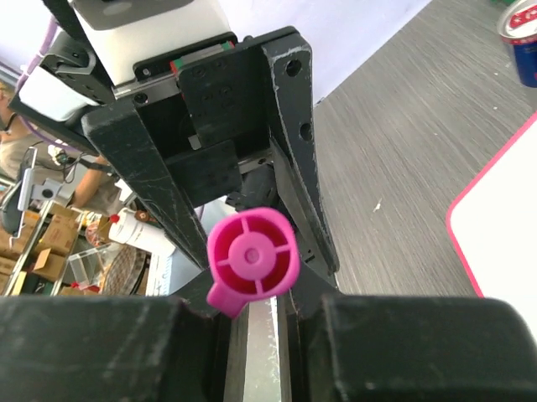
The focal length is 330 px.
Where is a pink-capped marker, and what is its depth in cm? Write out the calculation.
Pixel: (254, 259)
Endpoints: (212, 276), (294, 235)
Size in the image = √((294 − 212)² + (276 − 235)²) = 92 px
Physical size ≈ 1.8 cm
Depth = focal length × physical size / size in the image = 330 × 1.8 / 92 = 6.5 cm
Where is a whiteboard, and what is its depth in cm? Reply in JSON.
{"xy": [492, 215], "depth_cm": 30.3}
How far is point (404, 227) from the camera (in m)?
0.424
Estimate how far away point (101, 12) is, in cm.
12.4
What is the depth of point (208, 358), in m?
0.056
